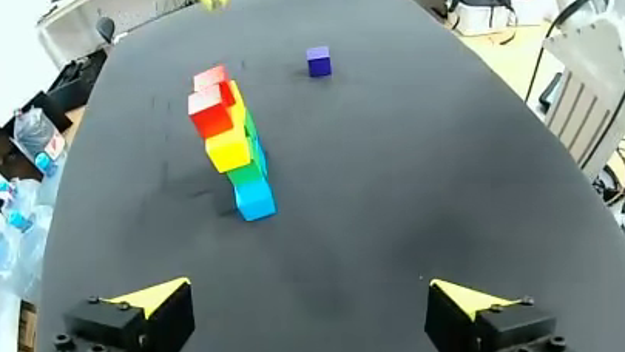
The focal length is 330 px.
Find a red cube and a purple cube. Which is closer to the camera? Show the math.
Red cube: pixel (206, 105), depth ≈ 25.5 cm
Purple cube: pixel (318, 57), depth ≈ 42.3 cm
Depths: 25.5 < 42.3
Closer to the camera: red cube
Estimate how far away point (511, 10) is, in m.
1.537
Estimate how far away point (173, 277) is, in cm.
29.3
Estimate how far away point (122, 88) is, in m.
0.550
